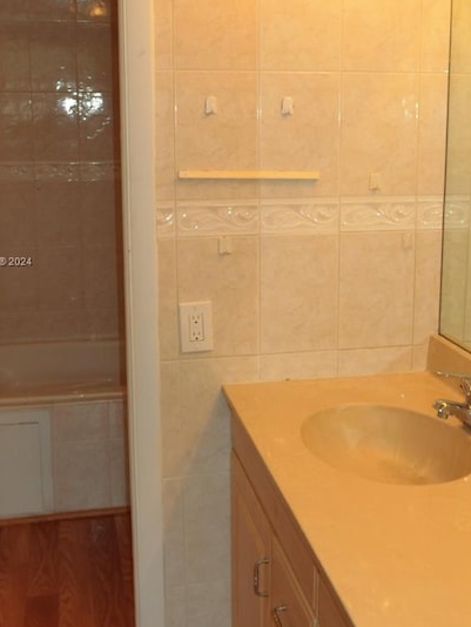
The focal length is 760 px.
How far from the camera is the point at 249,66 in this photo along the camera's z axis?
1839 mm

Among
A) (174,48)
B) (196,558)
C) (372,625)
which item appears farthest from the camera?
(196,558)

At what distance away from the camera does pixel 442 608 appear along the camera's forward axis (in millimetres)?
1099

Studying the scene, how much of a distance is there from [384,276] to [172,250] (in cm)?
58

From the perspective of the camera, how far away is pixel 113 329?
3.98 meters

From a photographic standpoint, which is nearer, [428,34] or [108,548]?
[428,34]

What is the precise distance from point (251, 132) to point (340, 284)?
1.54ft

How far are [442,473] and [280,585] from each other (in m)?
0.43

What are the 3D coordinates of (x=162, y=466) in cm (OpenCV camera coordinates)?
(-19, 40, 206)

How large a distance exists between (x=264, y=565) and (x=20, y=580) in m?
1.39

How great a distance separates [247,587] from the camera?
6.41ft

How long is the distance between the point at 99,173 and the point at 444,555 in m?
2.96

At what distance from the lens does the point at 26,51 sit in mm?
3612

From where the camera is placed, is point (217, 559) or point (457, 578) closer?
point (457, 578)

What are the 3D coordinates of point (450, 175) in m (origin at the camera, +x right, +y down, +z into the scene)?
(0.57, -0.37, 1.99)

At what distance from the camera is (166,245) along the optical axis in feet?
6.25

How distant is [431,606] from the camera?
1.10 m

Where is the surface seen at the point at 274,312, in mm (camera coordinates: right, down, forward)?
(102, -3, 2004)

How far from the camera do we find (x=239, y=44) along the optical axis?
5.98 feet

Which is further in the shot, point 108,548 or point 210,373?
point 108,548

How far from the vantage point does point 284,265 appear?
1985 mm

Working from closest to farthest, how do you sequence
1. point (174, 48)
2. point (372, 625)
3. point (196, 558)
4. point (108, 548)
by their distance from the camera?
point (372, 625)
point (174, 48)
point (196, 558)
point (108, 548)

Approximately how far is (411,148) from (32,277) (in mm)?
2396
